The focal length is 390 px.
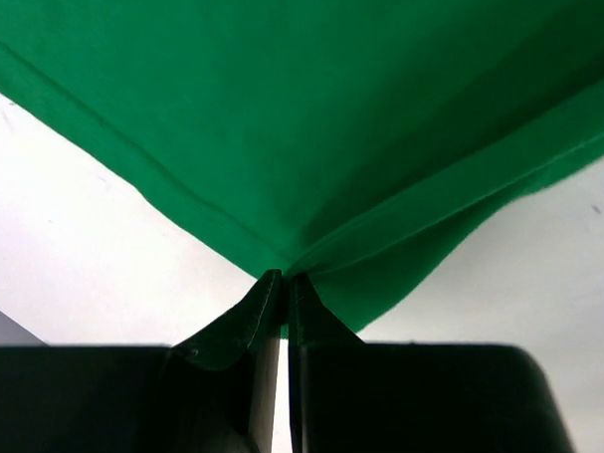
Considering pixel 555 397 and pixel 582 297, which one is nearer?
pixel 582 297

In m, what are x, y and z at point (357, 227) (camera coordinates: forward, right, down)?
(0.141, 0.020, 0.000)

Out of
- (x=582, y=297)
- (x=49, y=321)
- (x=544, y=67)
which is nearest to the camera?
(x=544, y=67)

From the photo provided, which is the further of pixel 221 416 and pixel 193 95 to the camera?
pixel 193 95

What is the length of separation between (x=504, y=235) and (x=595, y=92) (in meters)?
0.053

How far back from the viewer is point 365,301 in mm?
161

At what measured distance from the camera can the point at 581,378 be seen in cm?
16.5

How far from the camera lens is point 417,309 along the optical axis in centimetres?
17.1

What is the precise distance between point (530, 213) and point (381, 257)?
0.174 feet

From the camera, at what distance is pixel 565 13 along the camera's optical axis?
0.098 m

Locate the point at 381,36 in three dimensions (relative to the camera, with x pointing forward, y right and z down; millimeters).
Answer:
(113, 23, -55)

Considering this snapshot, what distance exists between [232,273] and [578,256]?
14.5 centimetres

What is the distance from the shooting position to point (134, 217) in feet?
0.633

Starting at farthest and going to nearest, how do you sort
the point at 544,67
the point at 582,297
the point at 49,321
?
the point at 49,321
the point at 582,297
the point at 544,67

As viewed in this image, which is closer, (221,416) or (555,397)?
(221,416)

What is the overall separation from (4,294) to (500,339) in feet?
1.070

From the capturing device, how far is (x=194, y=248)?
0.632ft

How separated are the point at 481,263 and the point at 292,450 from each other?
0.106m

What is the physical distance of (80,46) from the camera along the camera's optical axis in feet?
0.483

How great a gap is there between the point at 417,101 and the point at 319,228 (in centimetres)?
6.1

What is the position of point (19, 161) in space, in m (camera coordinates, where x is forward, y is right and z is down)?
(0.196, -0.144, -0.033)

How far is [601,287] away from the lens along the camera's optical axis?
139mm

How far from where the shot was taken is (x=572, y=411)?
0.177 metres
